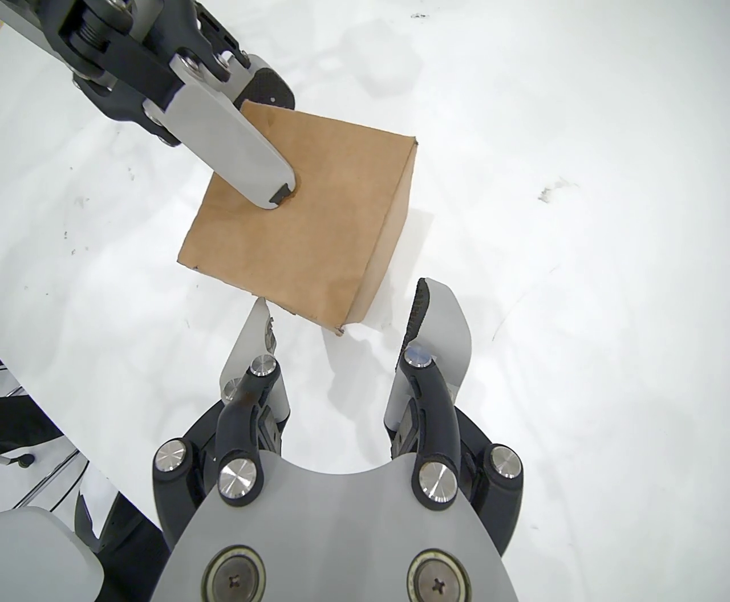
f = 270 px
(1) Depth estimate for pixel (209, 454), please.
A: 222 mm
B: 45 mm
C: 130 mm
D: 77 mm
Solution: D
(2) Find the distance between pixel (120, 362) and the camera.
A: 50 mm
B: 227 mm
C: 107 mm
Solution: B
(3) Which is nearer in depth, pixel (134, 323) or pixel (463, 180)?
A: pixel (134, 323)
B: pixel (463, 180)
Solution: B
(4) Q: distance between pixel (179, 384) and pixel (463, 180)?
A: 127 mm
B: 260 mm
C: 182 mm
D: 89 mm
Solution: B
